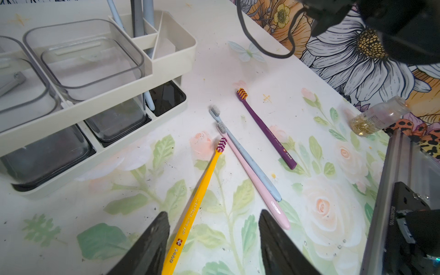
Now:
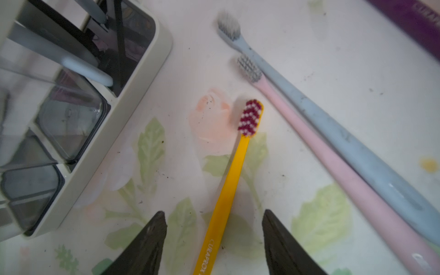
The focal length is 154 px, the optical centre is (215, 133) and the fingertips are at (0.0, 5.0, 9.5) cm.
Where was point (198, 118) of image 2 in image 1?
[195, 141]
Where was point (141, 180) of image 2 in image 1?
[152, 166]
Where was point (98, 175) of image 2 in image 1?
[113, 158]
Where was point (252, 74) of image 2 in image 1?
[222, 130]
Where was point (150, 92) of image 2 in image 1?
[169, 122]
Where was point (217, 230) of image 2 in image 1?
[200, 197]
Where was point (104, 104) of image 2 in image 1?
[145, 117]
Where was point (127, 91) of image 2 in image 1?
[163, 116]
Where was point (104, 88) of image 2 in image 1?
[149, 110]
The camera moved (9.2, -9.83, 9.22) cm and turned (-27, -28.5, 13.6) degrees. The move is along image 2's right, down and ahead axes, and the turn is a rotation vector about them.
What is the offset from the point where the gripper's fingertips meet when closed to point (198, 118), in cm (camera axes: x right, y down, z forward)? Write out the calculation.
Same point in image 1: (195, 141)
Lens distortion: small
Corrected for the turn = (195, 141) rotated by (27, 28.5, -13.6) degrees = (270, 56)
Disparity in x = 270 − 198 = 72 px
Pixels from centre = 270 − 215 = 55 px
Depth = (focal length × move right − pixels from centre × move ahead) ÷ disparity = (154 × 9.2 − 55 × 9.22) ÷ 72 = (1416.8 − 507.1) ÷ 72 = 909.7 ÷ 72 = 12.6 cm
Right of the camera = (x − centre x) × depth ÷ focal length = (198 − 215) × 12.6 ÷ 154 = -1.4 cm
Down from the camera = (y − centre y) × depth ÷ focal length = (118 − 133) × 12.6 ÷ 154 = -1.2 cm
Offset = (right, down, depth) − fingertips = (-1.4, -1.2, 12.6) − (0.0, 5.0, 9.5) = (-1.4, -6.2, 3.1) cm
If I closed now, would that point be between the fingertips? no
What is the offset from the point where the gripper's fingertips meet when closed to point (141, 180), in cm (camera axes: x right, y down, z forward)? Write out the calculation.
Same point in image 1: (152, 166)
Lens distortion: small
Corrected for the turn = (152, 166) rotated by (27, 28.5, -13.6) degrees = (233, 96)
Disparity in x = 233 − 141 = 92 px
Pixels from centre = 233 − 215 = 18 px
Depth = (focal length × move right − pixels from centre × move ahead) ÷ disparity = (154 × 9.2 − 18 × 9.22) ÷ 92 = (1416.8 − 165.96) ÷ 92 = 1250.84 ÷ 92 = 13.6 cm
Right of the camera ≈ -6.5 cm
Down from the camera ≈ 3.9 cm
Offset = (right, down, depth) − fingertips = (-6.5, 3.9, 13.6) − (0.0, 5.0, 9.5) = (-6.5, -1.1, 4.1) cm
If I closed now, would that point be between the fingertips? no
